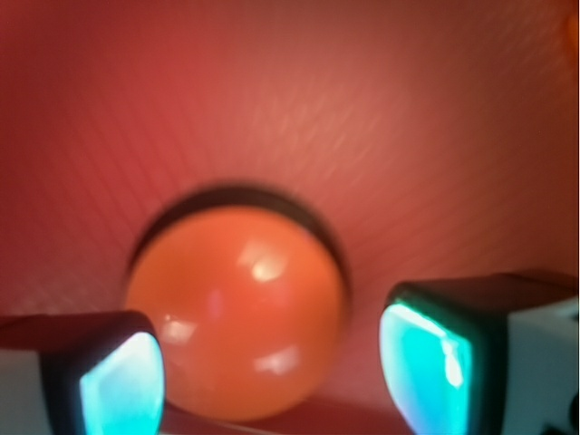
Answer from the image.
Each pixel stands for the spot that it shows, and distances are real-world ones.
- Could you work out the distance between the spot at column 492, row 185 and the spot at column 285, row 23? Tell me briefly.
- roughly 120mm
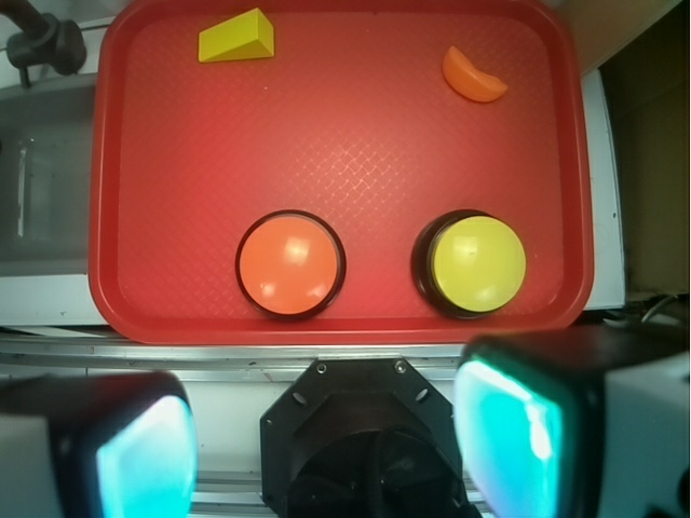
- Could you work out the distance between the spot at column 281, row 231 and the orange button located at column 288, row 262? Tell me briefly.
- roughly 23mm
